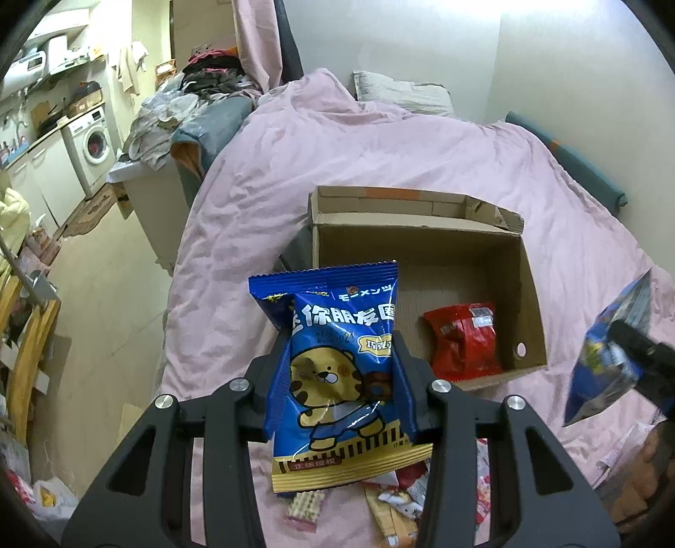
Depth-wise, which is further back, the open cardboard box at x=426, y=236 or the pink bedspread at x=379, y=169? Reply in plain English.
The pink bedspread.

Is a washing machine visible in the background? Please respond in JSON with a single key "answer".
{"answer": "yes"}

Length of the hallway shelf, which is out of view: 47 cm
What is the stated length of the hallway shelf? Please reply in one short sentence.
The hallway shelf is stated to be 47 cm long.

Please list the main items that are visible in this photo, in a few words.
Snack bags, cardboard box, bed, pillow, clothes, washing machine, gripper

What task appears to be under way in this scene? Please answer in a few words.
Packing snack bags with a gripper

